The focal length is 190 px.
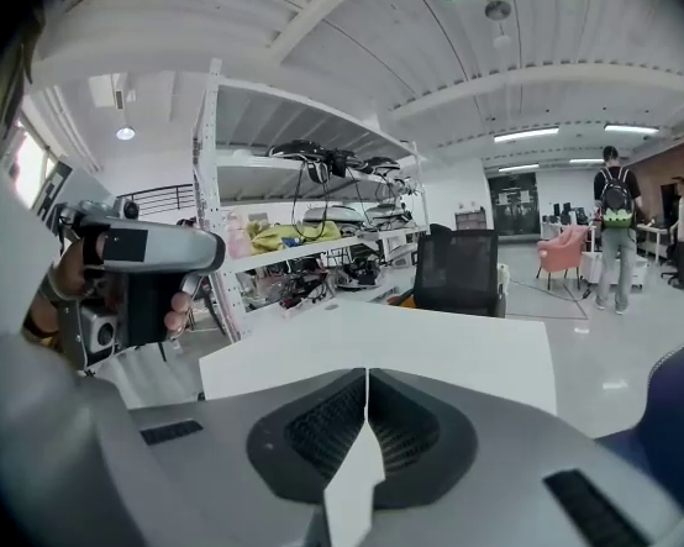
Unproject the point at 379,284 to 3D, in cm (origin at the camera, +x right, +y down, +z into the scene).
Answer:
(27.6, 8.1, 134.0)

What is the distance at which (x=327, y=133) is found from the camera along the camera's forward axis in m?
1.270

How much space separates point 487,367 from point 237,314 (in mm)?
802

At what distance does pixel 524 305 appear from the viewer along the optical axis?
1.621 m

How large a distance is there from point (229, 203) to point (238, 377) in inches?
46.51

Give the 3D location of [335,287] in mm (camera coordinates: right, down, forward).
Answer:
(-51, 100, 1382)

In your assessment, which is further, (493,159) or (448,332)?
(493,159)

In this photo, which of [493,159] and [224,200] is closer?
[224,200]

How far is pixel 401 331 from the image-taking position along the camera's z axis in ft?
1.544

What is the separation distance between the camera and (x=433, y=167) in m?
4.426

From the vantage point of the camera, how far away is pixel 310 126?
1.129 m

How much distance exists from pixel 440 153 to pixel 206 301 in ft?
18.232

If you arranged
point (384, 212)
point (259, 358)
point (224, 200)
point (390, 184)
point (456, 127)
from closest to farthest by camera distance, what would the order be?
1. point (259, 358)
2. point (224, 200)
3. point (390, 184)
4. point (384, 212)
5. point (456, 127)

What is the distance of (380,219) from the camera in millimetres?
1660

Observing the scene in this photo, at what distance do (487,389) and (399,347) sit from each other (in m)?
0.211

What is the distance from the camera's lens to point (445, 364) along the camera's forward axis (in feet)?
1.004

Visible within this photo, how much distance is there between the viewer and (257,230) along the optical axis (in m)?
1.201

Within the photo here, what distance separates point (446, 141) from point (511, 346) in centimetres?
471.8

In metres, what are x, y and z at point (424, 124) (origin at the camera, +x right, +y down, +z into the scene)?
(1.402, -2.723, 2.625)

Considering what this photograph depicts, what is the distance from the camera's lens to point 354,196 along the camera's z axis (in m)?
1.817

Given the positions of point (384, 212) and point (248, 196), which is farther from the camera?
point (384, 212)

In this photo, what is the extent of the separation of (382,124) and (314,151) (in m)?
2.484

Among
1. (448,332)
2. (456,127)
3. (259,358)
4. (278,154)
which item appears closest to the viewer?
(448,332)
